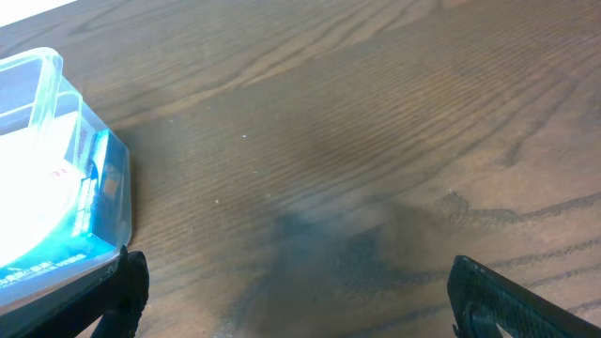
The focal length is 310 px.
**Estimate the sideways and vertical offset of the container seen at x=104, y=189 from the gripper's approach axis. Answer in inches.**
5.6 inches left; 1.4 inches down

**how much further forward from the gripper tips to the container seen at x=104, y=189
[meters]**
0.122 meters

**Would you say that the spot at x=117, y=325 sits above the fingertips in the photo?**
no

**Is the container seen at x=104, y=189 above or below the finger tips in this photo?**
above

